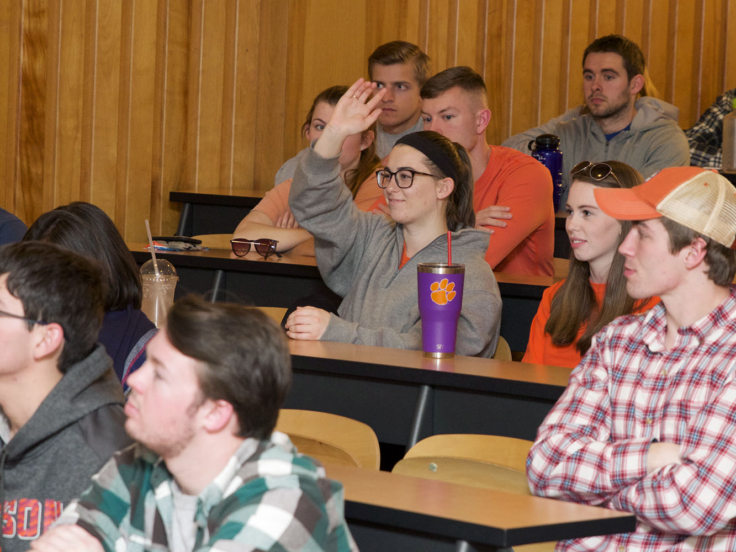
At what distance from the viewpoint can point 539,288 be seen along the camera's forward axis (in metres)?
5.89

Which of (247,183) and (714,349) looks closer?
(714,349)

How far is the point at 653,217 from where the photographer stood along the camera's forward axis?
349 centimetres

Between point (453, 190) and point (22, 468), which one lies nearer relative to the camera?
point (22, 468)

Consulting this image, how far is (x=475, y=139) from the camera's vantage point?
7.26 metres

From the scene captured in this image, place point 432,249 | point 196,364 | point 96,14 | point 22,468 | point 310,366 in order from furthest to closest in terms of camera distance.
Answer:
point 96,14 > point 432,249 > point 310,366 > point 22,468 > point 196,364

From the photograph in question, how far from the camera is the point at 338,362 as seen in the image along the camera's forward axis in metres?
4.58

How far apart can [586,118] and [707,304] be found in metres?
6.44

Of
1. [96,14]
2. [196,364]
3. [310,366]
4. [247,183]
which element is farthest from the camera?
[247,183]

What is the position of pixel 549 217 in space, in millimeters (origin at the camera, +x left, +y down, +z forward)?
(-668, -214, 7079)

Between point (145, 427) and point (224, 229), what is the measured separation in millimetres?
6948

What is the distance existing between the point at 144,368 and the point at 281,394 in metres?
0.18

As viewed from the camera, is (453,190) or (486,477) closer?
(486,477)

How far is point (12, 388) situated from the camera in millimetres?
3155

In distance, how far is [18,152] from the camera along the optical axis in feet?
25.8

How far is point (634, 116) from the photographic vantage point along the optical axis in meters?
9.40

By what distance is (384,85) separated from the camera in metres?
8.52

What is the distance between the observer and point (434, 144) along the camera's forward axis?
18.7ft

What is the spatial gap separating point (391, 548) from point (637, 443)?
596 mm

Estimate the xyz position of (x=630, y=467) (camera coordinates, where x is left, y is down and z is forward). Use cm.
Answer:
(-44, 32, 320)

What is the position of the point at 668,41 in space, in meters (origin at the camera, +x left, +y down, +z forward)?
(-1.87, -1.46, 11.99)

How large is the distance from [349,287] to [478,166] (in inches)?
58.5

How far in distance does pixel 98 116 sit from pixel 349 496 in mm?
5893
